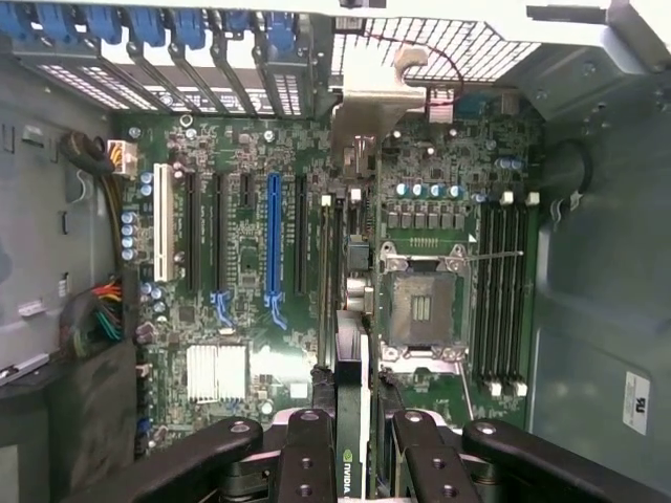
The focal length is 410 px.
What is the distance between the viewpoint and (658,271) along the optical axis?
0.200m

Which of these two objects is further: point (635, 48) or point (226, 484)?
point (635, 48)

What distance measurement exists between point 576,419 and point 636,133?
0.182 metres

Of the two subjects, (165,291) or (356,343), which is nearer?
(356,343)

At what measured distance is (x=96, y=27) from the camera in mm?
187

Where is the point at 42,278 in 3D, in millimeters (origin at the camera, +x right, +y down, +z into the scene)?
(-168, 13, 235)

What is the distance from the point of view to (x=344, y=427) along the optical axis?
0.126 meters

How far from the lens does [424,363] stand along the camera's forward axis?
0.318 meters

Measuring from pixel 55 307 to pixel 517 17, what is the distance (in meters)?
0.291

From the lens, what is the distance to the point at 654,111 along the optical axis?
0.663ft

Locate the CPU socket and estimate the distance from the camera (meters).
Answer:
(421, 303), 0.324 meters

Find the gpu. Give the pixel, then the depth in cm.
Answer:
(351,418), 12.6 cm

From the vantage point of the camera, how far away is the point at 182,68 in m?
0.216

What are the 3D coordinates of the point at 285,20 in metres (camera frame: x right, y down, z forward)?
(-0.022, -0.108, 0.187)

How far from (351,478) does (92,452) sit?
195 millimetres

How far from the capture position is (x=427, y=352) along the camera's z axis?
12.67 inches

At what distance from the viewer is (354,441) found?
126 millimetres

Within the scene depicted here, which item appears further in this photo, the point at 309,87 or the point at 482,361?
the point at 482,361

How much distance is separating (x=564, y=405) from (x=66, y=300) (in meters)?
0.339
